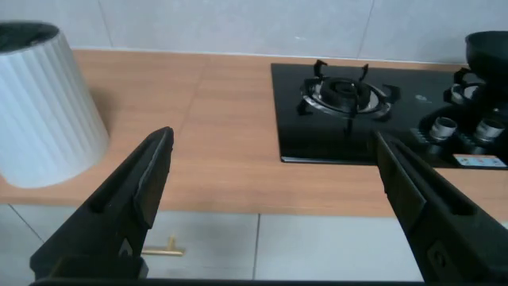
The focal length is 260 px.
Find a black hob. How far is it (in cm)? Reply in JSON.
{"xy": [339, 102], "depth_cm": 60.1}
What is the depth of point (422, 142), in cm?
52.3
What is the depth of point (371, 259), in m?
0.53
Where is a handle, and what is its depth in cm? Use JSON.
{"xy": [170, 251], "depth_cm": 47.6}
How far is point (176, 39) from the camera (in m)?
0.81
